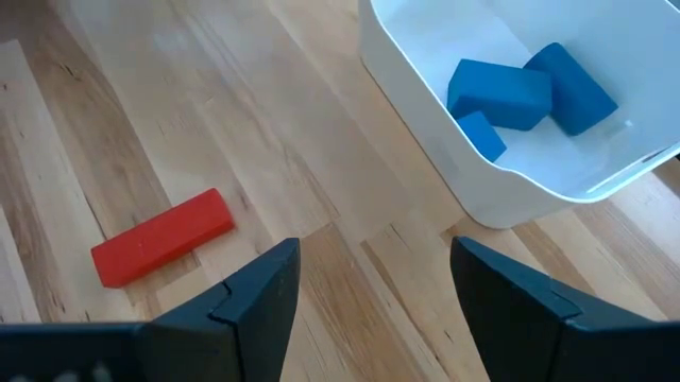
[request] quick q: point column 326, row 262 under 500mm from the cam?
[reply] Yep
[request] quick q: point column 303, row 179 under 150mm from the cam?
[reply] Nope
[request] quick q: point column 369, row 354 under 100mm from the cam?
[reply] Nope
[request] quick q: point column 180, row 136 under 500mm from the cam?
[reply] Yep
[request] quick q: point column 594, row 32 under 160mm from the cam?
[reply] Nope
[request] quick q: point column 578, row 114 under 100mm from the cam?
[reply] Nope
